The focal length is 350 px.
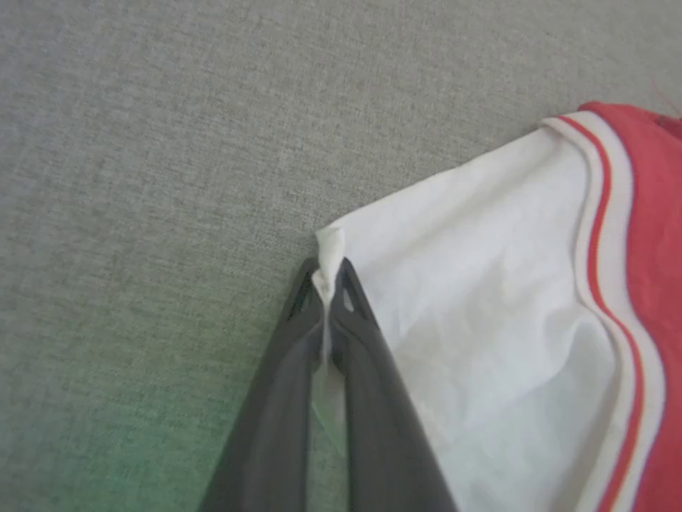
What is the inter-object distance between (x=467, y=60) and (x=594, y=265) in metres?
0.092

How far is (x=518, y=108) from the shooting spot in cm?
13.7

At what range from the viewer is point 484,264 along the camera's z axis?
0.394 ft

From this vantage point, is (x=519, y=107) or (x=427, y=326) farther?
(x=519, y=107)

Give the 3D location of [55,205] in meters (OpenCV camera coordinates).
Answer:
(-0.079, -0.014, 0.089)

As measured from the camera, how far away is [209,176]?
10.0 centimetres

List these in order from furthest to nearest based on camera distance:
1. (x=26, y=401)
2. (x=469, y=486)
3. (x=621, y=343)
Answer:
(x=621, y=343) > (x=469, y=486) > (x=26, y=401)

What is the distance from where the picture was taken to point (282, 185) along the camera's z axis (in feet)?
0.346

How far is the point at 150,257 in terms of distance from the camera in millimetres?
92

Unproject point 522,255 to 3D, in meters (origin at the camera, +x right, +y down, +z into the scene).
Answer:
(0.063, 0.000, 0.126)

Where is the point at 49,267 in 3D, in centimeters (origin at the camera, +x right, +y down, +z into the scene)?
(-7.8, 0.3, 8.6)

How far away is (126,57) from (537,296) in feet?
0.514

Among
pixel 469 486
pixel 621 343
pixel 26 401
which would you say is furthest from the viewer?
pixel 621 343

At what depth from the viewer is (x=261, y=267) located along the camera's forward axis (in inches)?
3.91

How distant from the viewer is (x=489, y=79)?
13.6cm

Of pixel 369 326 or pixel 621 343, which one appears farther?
pixel 621 343

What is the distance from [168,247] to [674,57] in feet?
0.849

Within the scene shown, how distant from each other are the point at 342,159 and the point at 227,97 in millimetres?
42

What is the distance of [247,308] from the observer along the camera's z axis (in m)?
0.096

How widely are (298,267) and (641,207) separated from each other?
5.43 inches

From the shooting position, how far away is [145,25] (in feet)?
0.344

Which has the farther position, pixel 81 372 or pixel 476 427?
pixel 476 427

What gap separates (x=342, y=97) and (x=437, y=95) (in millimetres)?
37
